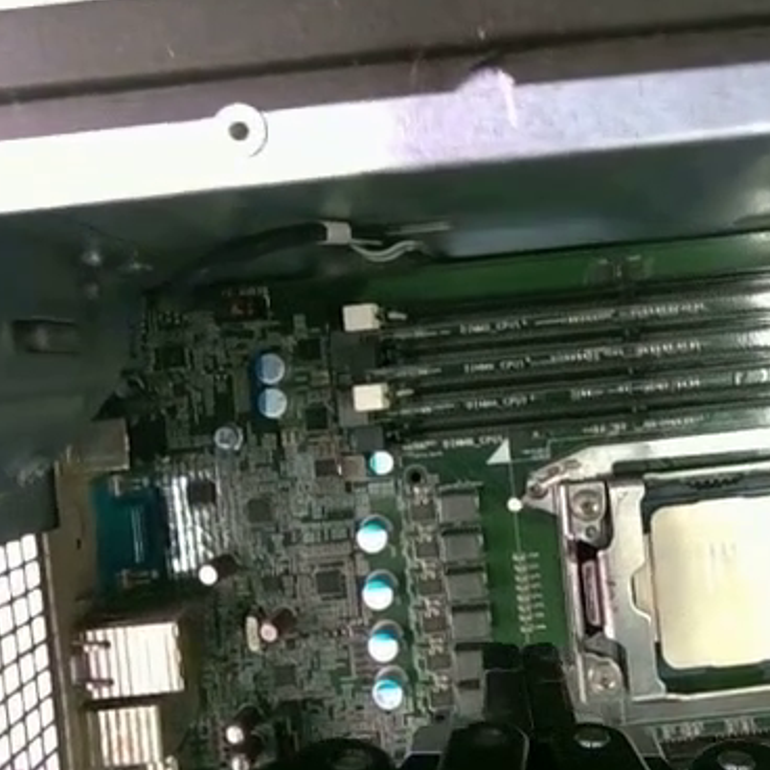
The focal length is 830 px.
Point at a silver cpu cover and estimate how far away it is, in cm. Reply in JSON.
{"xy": [722, 555], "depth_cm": 21.4}
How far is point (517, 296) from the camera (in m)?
0.223
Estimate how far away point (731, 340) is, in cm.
22.2
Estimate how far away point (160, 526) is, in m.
0.222
